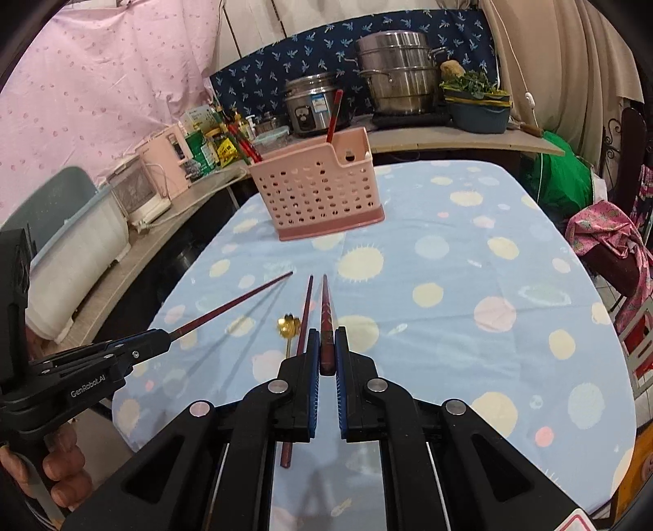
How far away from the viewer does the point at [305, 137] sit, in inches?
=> approx. 37.4 inches
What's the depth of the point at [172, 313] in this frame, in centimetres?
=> approx. 37.4 centimetres
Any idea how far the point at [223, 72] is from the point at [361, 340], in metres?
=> approx. 1.485 metres
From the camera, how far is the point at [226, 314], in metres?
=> approx. 0.334 metres
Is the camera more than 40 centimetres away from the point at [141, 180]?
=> yes
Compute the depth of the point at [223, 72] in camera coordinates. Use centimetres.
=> approx. 95.8 centimetres
